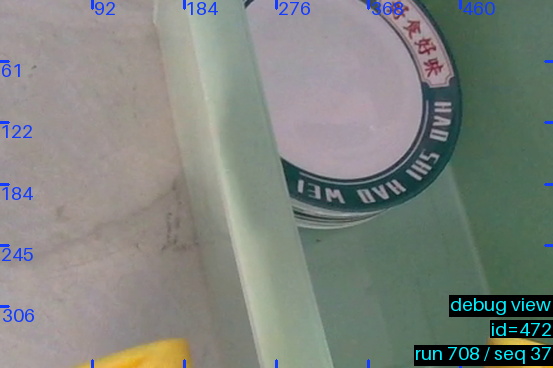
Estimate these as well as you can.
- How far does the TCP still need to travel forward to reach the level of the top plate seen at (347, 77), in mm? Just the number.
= 252
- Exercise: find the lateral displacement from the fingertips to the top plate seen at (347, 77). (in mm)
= right: 9
